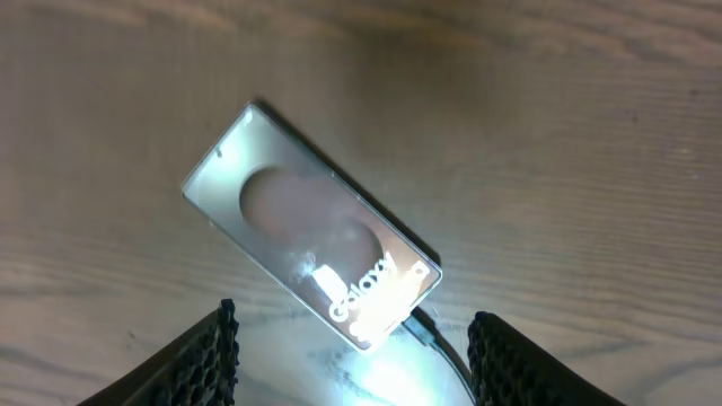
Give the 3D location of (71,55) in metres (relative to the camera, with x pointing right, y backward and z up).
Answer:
(-0.190, -0.236, 0.096)

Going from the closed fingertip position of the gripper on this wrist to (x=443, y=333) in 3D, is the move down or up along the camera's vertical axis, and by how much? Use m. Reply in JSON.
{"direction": "down", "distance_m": 0.054}

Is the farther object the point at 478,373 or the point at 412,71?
the point at 412,71

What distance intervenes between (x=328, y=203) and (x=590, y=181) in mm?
167

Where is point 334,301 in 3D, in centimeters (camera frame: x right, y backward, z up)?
(-1.9, -23.9, -6.4)

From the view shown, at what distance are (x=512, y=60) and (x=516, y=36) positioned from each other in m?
0.01

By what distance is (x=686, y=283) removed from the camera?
0.24 m

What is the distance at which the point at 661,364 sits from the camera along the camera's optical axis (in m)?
0.24

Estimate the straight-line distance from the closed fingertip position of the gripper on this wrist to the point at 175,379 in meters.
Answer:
0.04

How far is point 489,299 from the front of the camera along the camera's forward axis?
24.3 cm

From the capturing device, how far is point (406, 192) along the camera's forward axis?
237 mm

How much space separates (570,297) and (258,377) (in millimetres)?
219

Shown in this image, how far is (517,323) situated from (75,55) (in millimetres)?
340

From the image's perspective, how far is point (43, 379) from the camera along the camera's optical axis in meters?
0.26

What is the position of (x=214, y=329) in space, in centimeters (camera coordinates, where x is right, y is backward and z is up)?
(-3.4, -8.3, -2.9)

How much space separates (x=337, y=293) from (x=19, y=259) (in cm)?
22.4

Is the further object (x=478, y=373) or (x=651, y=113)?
(x=651, y=113)

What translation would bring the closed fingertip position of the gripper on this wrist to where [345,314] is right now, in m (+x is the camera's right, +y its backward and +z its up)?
(-0.011, -0.144, -0.039)

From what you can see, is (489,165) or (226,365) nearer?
(226,365)

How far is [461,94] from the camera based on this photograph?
0.753 feet

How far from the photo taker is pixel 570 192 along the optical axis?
0.23 meters

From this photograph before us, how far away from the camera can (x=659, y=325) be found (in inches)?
9.48

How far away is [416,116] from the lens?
0.23 m

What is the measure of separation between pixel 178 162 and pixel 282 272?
100mm

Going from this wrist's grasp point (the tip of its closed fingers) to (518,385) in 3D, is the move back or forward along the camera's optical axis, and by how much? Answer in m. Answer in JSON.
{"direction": "back", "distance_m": 0.024}
